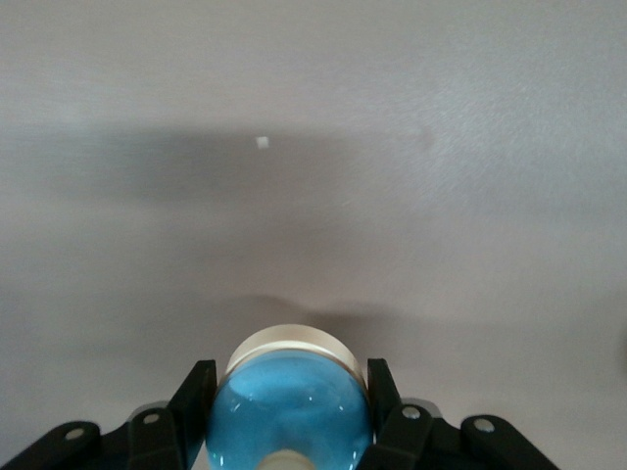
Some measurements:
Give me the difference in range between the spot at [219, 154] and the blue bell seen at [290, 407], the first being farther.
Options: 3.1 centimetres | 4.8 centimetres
4.8 centimetres
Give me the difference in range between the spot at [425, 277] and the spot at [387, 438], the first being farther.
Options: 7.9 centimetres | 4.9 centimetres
7.9 centimetres
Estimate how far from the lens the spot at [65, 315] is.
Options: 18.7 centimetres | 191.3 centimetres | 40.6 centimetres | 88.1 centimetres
18.7 centimetres
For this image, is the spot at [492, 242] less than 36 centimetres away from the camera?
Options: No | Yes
Yes
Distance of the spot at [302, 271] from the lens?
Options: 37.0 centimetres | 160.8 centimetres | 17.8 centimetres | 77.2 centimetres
17.8 centimetres
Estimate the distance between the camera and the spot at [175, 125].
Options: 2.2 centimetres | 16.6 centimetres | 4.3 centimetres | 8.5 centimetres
16.6 centimetres
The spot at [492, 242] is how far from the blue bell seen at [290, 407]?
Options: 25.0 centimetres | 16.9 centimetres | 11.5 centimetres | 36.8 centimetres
11.5 centimetres
